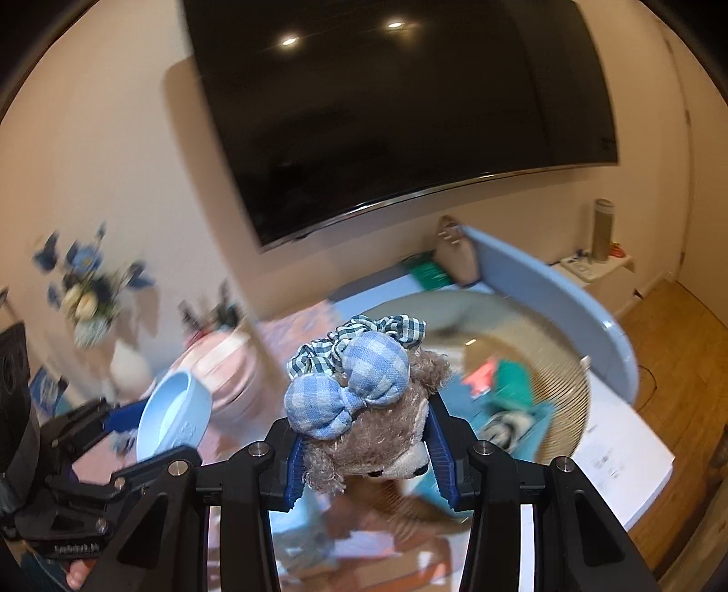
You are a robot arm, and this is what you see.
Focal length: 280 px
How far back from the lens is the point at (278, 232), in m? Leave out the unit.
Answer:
0.381
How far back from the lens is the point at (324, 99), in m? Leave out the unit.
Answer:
0.295
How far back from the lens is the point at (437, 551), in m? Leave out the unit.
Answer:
0.167
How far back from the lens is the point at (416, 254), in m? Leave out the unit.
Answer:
0.581
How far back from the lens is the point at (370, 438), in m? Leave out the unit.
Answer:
0.093
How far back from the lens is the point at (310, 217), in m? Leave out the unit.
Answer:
0.383
